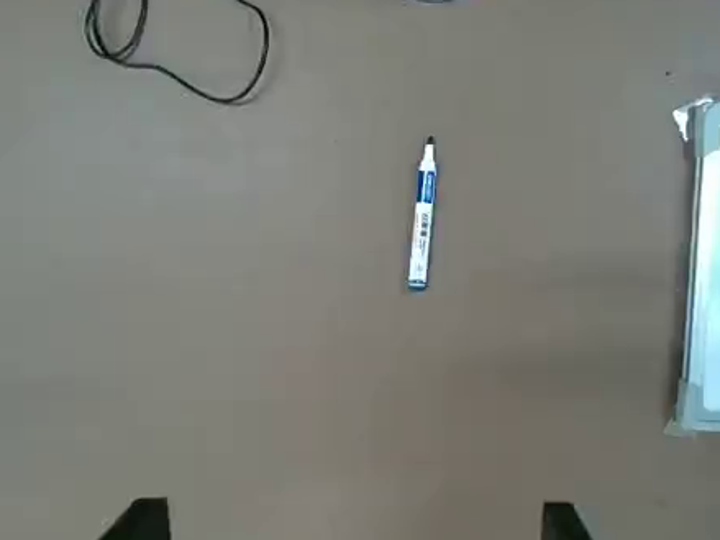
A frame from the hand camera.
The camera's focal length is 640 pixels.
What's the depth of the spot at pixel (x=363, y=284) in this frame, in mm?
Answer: 590
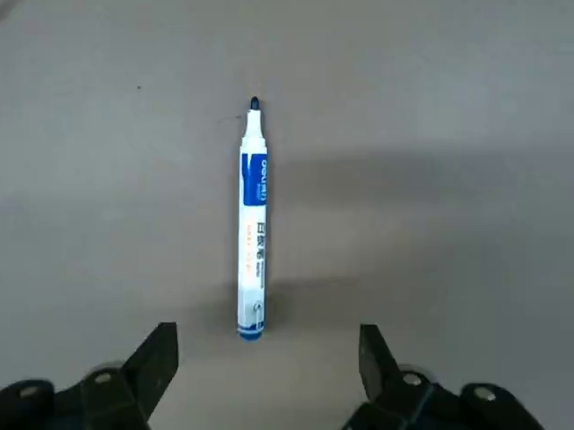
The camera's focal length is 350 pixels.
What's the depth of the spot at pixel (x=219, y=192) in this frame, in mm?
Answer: 197
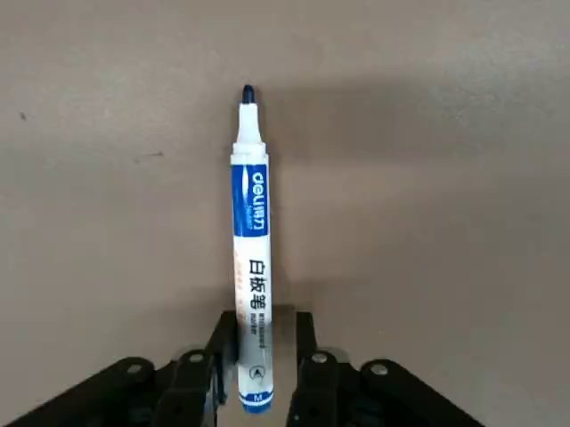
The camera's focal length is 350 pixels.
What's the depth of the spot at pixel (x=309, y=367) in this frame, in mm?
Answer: 103
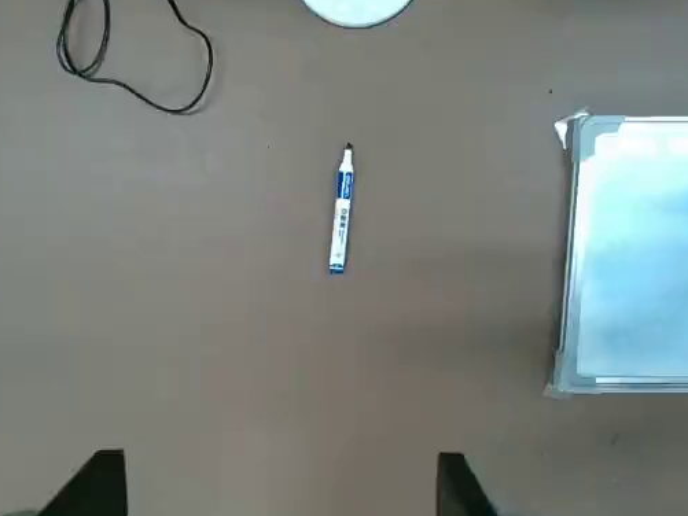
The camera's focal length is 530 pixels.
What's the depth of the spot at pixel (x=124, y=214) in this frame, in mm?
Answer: 571
